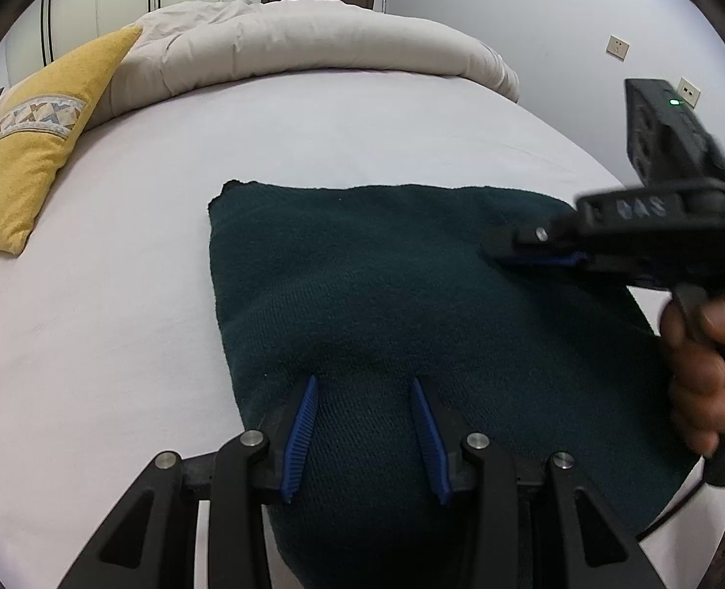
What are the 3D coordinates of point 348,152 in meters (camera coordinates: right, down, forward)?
(-0.012, -0.132, 0.256)

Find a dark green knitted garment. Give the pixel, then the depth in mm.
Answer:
[385, 282], 150 mm

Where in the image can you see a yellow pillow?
(34, 165)

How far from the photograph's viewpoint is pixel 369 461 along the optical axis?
101 mm

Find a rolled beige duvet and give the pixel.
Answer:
(312, 38)

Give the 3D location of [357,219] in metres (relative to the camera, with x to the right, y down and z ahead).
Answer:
(-0.003, -0.048, 0.189)

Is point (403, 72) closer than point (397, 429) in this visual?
No

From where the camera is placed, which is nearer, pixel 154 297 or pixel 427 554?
pixel 427 554

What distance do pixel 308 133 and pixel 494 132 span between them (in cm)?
24.1

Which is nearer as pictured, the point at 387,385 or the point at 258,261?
the point at 387,385

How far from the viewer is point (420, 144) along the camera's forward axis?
27.9 centimetres

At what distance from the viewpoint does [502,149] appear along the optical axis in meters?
0.30

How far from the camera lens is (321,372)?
11.8cm

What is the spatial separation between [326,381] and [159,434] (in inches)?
3.48

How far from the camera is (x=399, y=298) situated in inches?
5.70

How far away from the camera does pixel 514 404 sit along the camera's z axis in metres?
0.13

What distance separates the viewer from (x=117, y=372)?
0.12 metres

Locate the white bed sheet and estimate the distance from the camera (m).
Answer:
[117,272], 0.157 m

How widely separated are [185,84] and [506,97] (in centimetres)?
70.4

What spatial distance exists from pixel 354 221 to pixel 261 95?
1.089ft

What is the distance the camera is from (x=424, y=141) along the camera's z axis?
0.935ft
